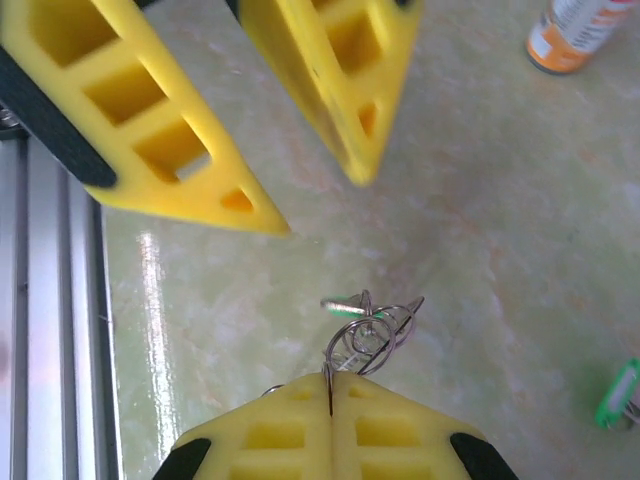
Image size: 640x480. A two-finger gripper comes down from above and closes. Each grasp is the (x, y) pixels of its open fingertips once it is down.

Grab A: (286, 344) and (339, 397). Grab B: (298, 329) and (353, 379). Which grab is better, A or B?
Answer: B

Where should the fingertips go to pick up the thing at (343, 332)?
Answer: [[305, 378], [379, 308]]

